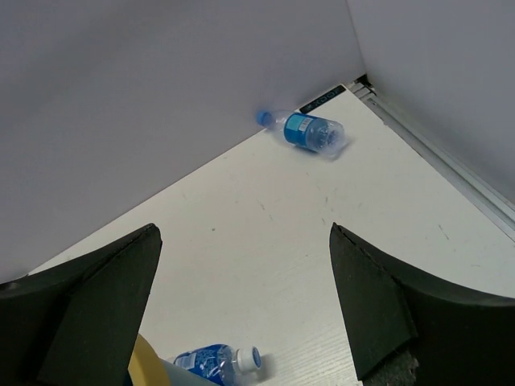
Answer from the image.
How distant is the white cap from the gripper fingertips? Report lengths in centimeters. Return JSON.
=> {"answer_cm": 32}
